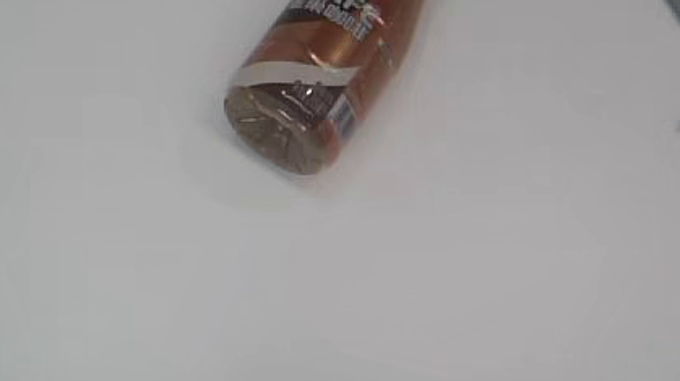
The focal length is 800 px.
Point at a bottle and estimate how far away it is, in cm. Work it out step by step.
Position in the image: (315, 77)
Edge pixels: (292, 0), (393, 73)
Apparent size = sqrt((393 - 292)^2 + (73 - 0)^2) = 125 px
Actual size: about 5.5 cm
Depth = focal length * actual size / apparent size = 800 * 5.5 / 125 = 35.2 cm
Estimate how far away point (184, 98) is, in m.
0.389
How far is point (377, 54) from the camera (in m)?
0.355
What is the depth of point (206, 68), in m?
0.394
